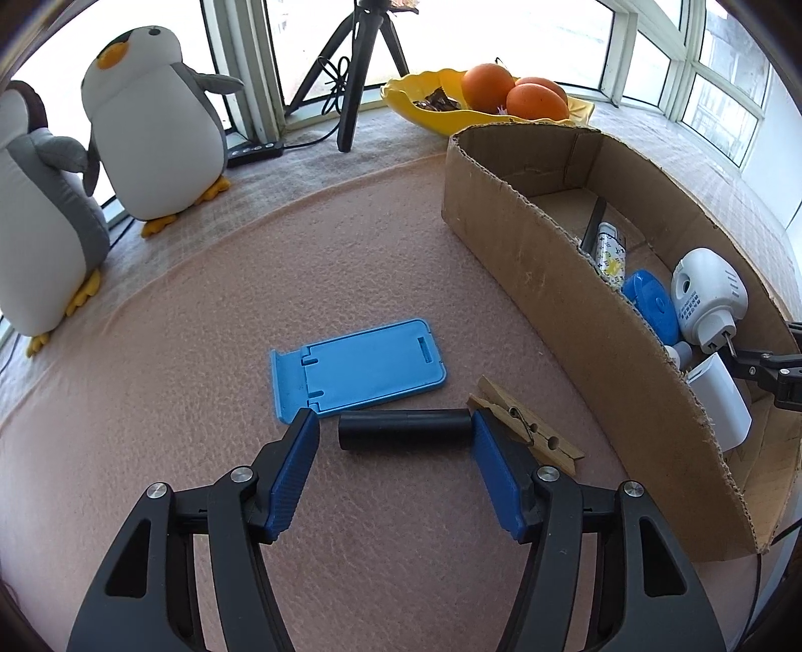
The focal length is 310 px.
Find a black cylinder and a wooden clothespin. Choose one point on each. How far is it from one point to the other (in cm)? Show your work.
Black cylinder: at (366, 429), depth ≈ 11.3 cm
Wooden clothespin: at (550, 447), depth ≈ 11.2 cm
Gap in the image plane ≈ 7.7 cm
Depth gap = 11.3 - 11.2 = 0.1 cm
Straight-line distance = sqrt(gap in the image plane^2 + depth gap^2) = sqrt(7.7^2 + 0.1^2) = 7.7 cm
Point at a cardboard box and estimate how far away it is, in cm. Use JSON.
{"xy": [525, 175], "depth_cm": 18.8}
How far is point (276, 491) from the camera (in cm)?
7.0
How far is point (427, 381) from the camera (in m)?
0.13
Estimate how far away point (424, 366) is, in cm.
13.7
